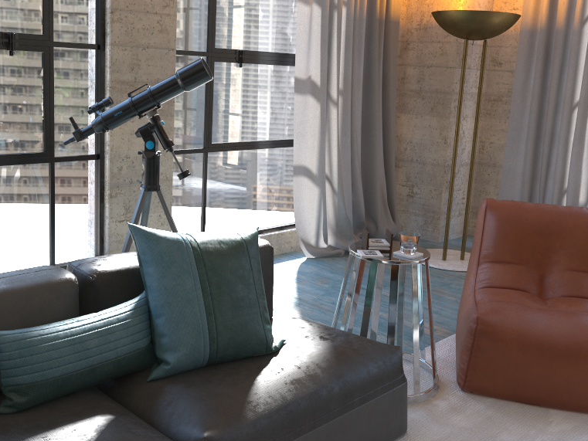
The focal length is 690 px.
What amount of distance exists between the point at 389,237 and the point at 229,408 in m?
1.25

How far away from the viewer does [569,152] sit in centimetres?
526

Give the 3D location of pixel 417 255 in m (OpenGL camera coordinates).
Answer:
(0.53, -0.15, -2.95)

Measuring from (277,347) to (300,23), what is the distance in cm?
288

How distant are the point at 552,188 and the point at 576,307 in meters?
2.34

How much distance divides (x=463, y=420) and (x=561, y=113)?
3.27m

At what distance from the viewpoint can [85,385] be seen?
2.07 metres

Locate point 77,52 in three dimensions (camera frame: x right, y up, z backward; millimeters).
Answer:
(-1193, 924, -3729)

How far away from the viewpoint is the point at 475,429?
2.77 m

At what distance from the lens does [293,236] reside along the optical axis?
523 centimetres

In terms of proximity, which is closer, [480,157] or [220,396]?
[220,396]

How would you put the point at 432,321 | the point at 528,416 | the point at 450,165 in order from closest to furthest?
the point at 528,416 < the point at 432,321 < the point at 450,165

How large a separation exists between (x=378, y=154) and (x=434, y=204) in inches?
32.1

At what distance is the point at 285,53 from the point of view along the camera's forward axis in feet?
16.0

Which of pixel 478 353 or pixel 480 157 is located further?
pixel 480 157

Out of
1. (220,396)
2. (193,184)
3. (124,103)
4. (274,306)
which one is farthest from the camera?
(193,184)

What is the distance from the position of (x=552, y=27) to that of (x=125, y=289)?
4.30 meters

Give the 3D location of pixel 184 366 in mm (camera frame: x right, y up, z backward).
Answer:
(-350, -465, -2197)

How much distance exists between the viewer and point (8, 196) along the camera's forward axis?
361 cm

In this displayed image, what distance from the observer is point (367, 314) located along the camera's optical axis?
115 inches

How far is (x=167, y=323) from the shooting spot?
2219 mm

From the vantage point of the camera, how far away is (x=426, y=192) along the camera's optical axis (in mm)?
5803

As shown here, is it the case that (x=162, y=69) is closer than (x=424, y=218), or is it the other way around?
(x=162, y=69)
